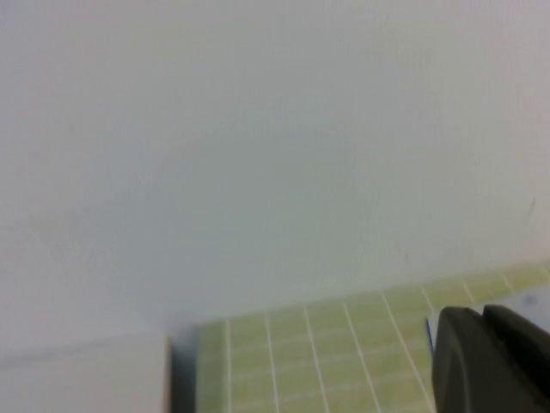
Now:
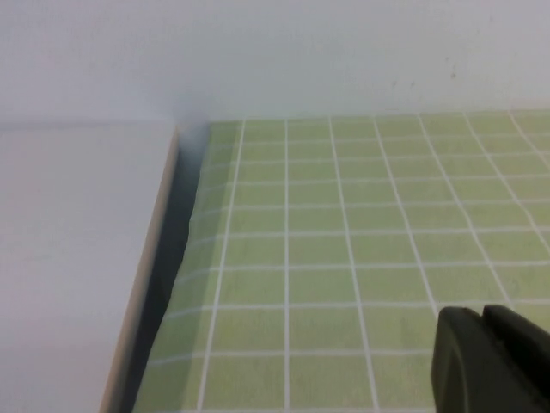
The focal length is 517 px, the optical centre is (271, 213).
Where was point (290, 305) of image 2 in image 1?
out of view
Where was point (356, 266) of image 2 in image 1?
out of view
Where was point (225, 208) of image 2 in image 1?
out of view
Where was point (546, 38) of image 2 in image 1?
[472, 214]
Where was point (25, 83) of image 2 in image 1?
[13, 334]
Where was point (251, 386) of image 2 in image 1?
out of view
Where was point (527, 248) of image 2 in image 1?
out of view
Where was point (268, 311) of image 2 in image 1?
out of view
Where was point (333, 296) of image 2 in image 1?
out of view
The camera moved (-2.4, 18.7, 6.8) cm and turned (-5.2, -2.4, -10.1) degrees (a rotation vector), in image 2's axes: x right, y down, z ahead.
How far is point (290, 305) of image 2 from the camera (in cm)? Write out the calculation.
Same point in image 1: out of view, so can't triangulate
Estimated depth ~ 37.9 cm
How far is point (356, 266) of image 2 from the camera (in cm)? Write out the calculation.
Same point in image 1: out of view, so can't triangulate
Estimated depth ~ 41.4 cm
